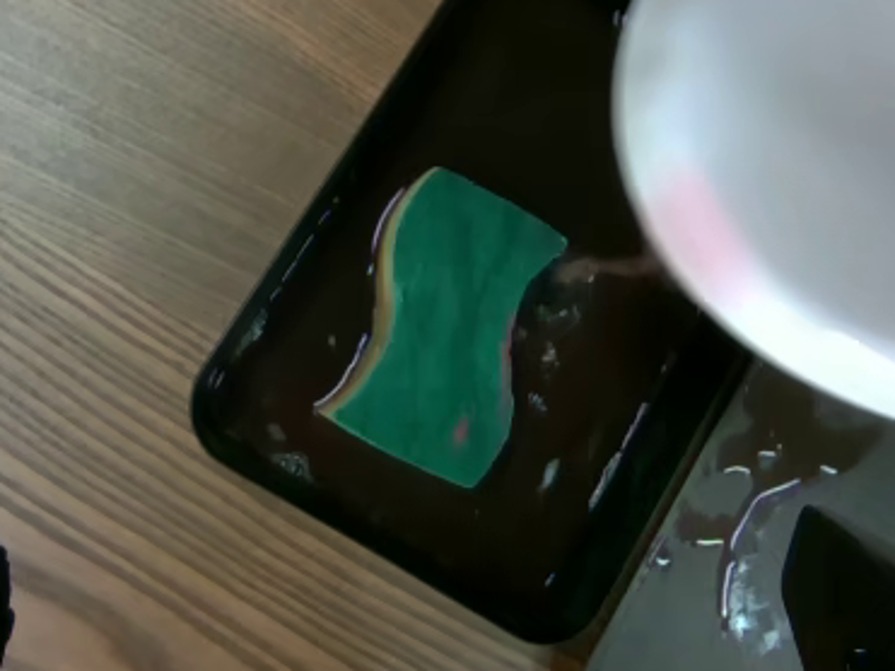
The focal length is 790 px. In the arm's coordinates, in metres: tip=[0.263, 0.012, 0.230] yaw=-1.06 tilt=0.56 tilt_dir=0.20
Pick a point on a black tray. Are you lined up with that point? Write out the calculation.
Black tray: pixel (256, 356)
Spot straight below the gripper: (286, 392)
Error right in the image ~ -0.012 m
Error up in the image ~ 0.015 m
Image right, in the arm's axes = (cos(yaw), sin(yaw)) = (cos(-1.06), sin(-1.06)) = (0.489, -0.872)
Image up, in the arm's axes = (-sin(yaw), cos(yaw)) = (0.872, 0.489)
Move = error right * image right + error up * image up = -0.012 * (0.489, -0.872) + 0.015 * (0.872, 0.489) = (0.007, 0.018) m
Goal = tip + move = (0.263, 0.012) + (0.007, 0.018) = (0.270, 0.030) m
Distance to move = sqrt(0.007**2 + 0.018**2) = 0.019 m
Lined up (within 0.02 m)? 0.019 < 0.02, so yes
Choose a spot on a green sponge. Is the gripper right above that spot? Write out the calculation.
Green sponge: pixel (445, 324)
Spot straight below the gripper: (286, 392)
Error right in the image ~ 0.067 m
Error up in the image ~ 0.029 m
Image right, in the arm's axes = (cos(yaw), sin(yaw)) = (cos(-1.06), sin(-1.06)) = (0.489, -0.872)
Image up, in the arm's axes = (-sin(yaw), cos(yaw)) = (0.872, 0.489)
Move = error right * image right + error up * image up = 0.067 * (0.489, -0.872) + 0.029 * (0.872, 0.489) = (0.058, -0.044) m
Goal = tip + move = (0.263, 0.012) + (0.058, -0.044) = (0.321, -0.032) m
Distance to move = sqrt(0.058**2 + (-0.044)**2) = 0.073 m
Lined up (within 0.02 m)? 0.073 >= 0.02, so no
